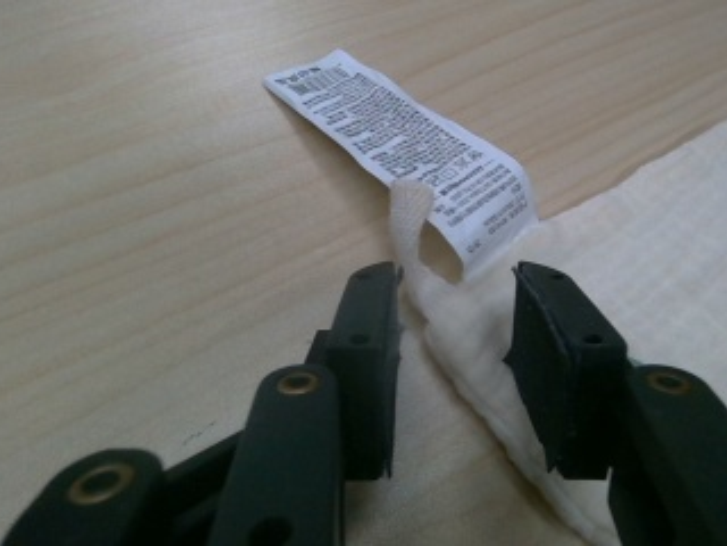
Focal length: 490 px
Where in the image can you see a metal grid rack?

I don't see a metal grid rack.

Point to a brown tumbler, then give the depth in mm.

There isn't a brown tumbler in this view.

